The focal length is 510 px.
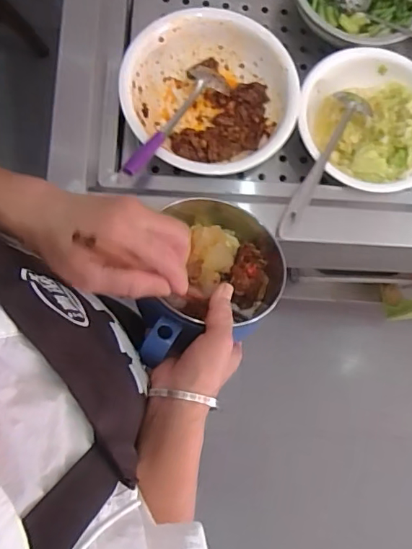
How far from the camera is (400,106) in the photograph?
0.764 metres

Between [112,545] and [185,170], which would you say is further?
[185,170]

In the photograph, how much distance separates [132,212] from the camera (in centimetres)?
36.1

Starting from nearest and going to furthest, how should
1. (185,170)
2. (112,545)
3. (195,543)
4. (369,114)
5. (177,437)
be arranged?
(112,545)
(195,543)
(177,437)
(185,170)
(369,114)

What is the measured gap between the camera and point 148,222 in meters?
0.370

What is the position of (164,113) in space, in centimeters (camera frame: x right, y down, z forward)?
(-6.3, -24.2, 76.6)

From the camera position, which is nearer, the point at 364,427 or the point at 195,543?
the point at 195,543

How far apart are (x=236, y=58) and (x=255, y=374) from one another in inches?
40.11

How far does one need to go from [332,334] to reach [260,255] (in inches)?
40.44

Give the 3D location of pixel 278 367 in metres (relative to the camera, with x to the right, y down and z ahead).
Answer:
(0.226, 0.287, 1.560)

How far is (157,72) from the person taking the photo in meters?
0.768

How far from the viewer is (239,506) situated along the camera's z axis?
164.7cm

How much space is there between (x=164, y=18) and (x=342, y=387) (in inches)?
46.46

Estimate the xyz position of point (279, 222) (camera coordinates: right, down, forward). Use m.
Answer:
(0.098, -0.069, 0.679)

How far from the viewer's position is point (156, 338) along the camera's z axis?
44.7cm

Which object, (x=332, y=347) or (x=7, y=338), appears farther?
(x=332, y=347)

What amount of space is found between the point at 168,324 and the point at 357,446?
1320 millimetres

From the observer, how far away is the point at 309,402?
155.9 cm

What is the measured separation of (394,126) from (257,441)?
1119 millimetres

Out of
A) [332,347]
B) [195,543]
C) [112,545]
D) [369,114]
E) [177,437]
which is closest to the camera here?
[112,545]

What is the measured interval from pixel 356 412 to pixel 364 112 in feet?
3.509

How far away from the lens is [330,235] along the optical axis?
69.1cm

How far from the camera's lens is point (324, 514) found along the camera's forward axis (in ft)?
5.525
